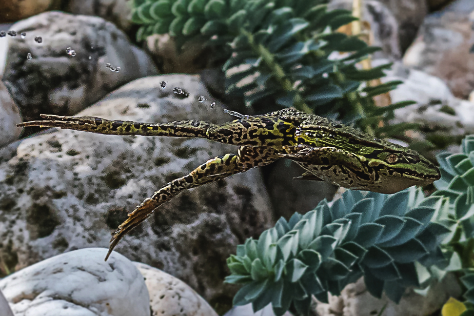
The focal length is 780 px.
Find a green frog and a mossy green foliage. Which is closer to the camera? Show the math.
Green frog: pixel (264, 147), depth ≈ 26.7 cm
Mossy green foliage: pixel (263, 33), depth ≈ 38.4 cm
Comparison: 26.7 < 38.4
Closer to the camera: green frog
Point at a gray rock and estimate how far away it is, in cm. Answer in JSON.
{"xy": [109, 187], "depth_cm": 32.4}
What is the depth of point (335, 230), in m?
0.366
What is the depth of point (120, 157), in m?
0.328
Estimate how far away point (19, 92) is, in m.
0.313
